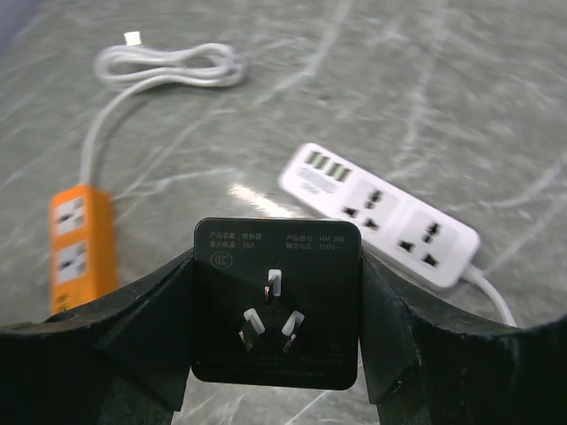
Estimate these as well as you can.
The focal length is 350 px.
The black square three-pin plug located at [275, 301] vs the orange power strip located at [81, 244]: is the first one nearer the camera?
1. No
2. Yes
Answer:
2
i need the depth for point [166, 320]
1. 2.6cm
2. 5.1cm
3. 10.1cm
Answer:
3
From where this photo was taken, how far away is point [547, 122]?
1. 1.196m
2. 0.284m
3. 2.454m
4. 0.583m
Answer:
2
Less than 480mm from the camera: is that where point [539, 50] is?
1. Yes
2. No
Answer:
1
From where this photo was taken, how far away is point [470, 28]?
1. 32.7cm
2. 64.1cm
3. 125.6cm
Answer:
1
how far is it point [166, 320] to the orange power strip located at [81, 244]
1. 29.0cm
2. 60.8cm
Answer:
1
